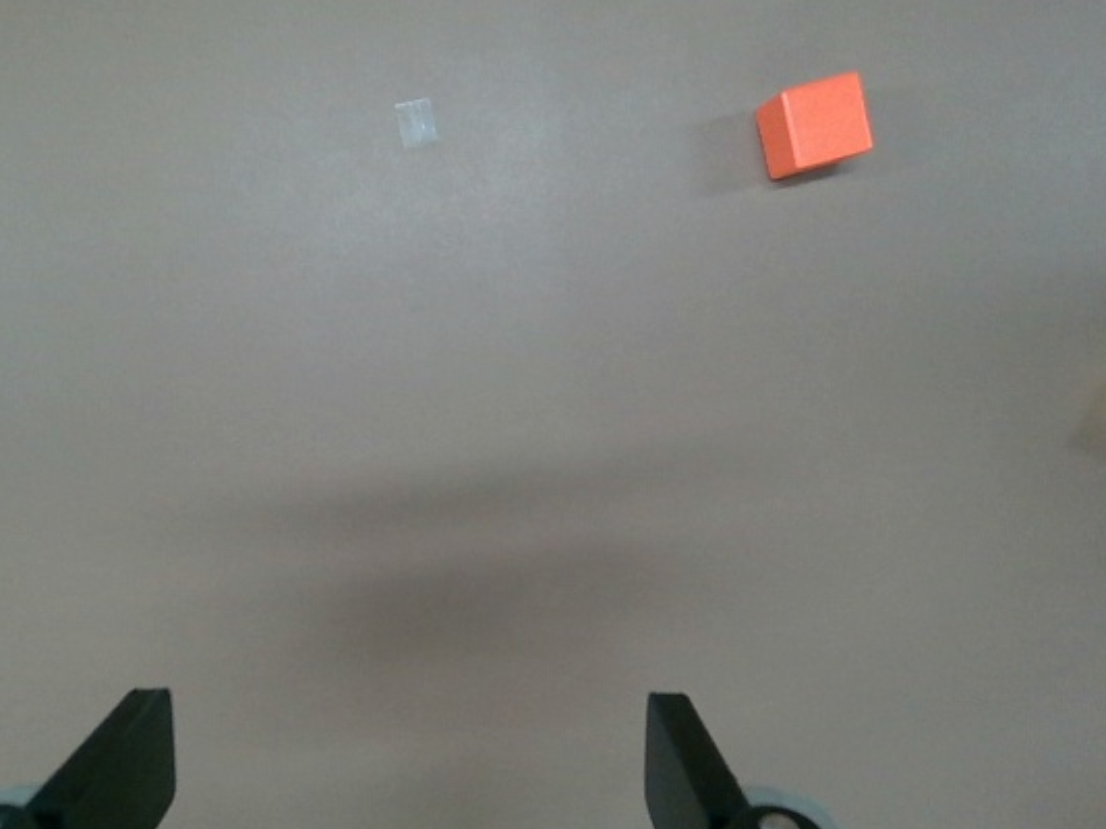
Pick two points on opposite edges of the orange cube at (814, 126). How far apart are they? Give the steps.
True span ~ 5.0 cm
Edge pixels: (803, 86), (825, 164)
Apparent span = sqrt((825 - 803)**2 + (164 - 86)**2) = 81 px
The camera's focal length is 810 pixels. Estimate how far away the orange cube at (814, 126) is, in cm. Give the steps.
Depth = focal length * true span / apparent span = 810 * 5.0 / 81 = 50.0 cm
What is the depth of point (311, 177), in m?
0.551
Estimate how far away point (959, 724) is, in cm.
59.3
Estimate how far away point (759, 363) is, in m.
0.563
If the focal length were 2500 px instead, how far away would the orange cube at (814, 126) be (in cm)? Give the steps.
Depth = focal length * true span / apparent span = 2500 * 5.0 / 81 = 154.3 cm
